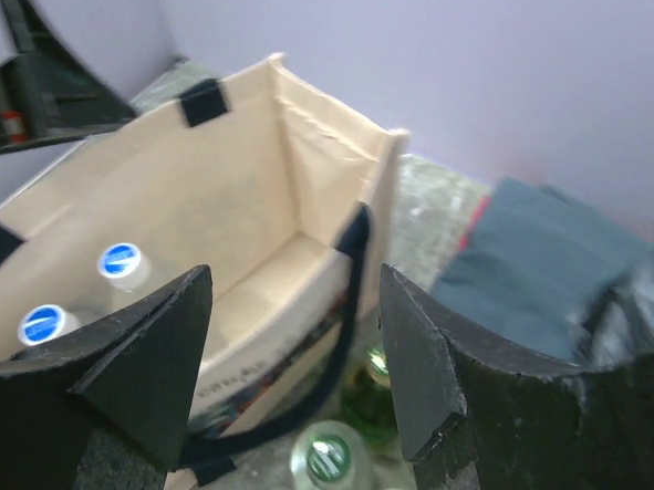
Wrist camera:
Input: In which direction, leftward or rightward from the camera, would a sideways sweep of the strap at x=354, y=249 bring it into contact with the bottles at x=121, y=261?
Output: leftward
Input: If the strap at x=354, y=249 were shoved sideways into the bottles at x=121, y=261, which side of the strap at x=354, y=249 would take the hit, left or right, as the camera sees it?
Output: left
